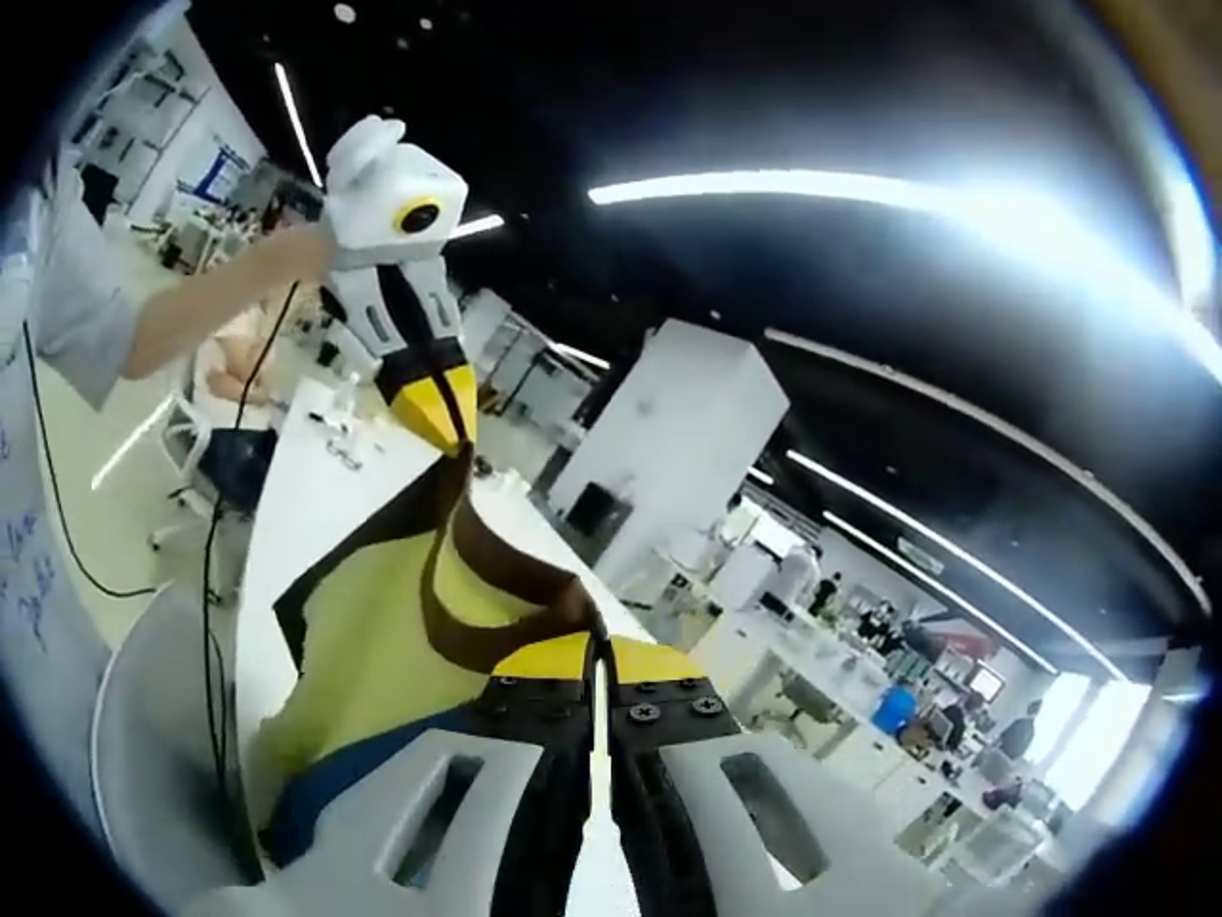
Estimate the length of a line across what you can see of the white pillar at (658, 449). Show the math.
True size ~ 139.9 cm
Edges: (603, 412), (729, 496)
Size in pixels = sqrt((729 - 603)**2 + (496 - 412)**2) = 151 px
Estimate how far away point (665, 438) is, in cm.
326.4
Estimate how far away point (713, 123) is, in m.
1.576
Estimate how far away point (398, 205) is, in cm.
15.7
